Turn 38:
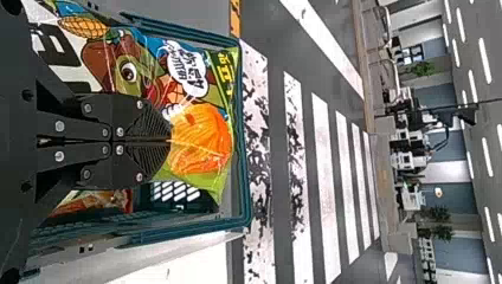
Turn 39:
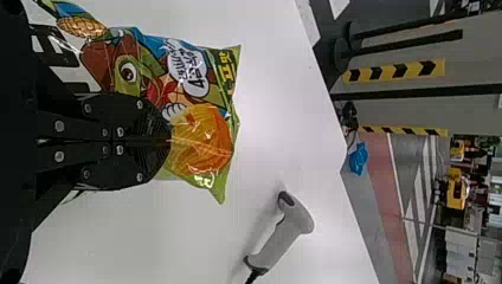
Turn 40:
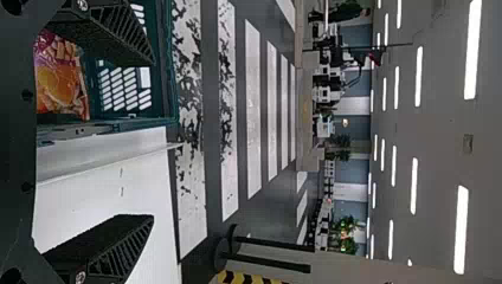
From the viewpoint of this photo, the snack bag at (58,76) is one foot away.
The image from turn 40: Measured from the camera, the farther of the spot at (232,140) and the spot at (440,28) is the spot at (440,28).
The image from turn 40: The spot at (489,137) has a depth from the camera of nine feet.
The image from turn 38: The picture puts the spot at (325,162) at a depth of eleven feet.
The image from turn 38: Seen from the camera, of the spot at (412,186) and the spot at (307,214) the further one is the spot at (412,186).
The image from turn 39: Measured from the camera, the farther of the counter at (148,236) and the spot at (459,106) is the spot at (459,106).
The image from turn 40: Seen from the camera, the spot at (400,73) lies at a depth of twenty-three feet.
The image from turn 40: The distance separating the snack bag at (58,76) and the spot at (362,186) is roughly forty-seven feet.
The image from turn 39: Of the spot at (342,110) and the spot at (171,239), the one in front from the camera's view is the spot at (171,239).
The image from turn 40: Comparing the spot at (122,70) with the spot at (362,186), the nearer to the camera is the spot at (122,70).
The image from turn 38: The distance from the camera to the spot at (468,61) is twenty-seven feet.
